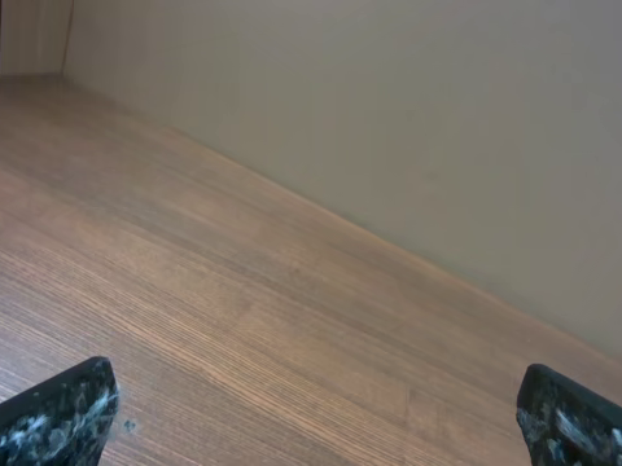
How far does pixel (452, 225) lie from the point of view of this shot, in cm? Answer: It's about 61.2 cm away.
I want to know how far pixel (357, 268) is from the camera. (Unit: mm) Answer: Somewhere near 522 mm.
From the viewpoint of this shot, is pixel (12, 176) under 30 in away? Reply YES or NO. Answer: YES
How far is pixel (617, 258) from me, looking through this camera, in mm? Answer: About 567 mm from the camera.
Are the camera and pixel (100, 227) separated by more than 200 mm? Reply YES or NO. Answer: YES
